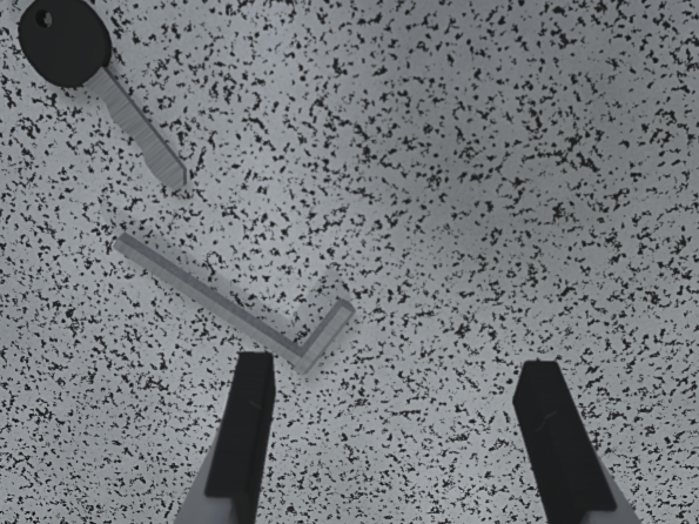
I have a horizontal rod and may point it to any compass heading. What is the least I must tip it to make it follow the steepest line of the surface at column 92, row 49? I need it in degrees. 0°.
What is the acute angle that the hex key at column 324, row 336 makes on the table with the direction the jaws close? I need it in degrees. 34°.
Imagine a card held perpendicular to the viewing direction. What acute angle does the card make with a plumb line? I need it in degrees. 71°.
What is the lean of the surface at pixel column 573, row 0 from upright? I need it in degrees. 90°.
